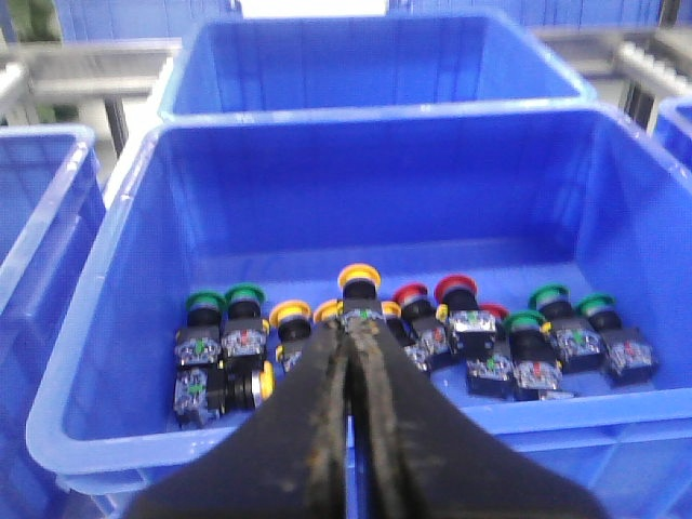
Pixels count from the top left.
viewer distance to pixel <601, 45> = 1.164 meters
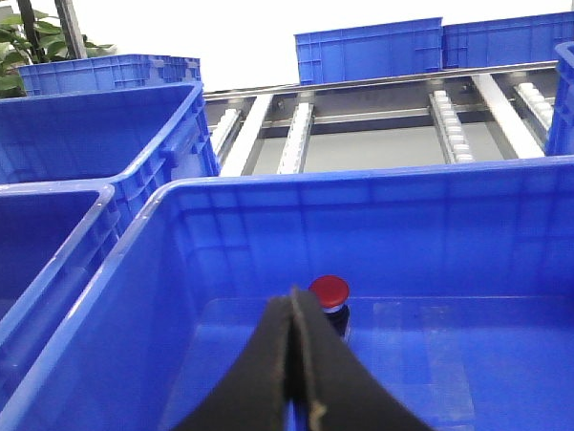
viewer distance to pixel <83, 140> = 0.844 meters
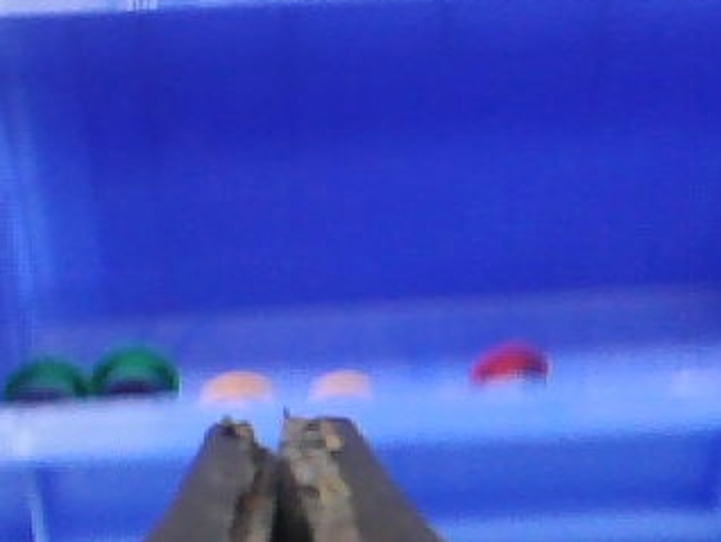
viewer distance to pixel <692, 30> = 0.504 meters
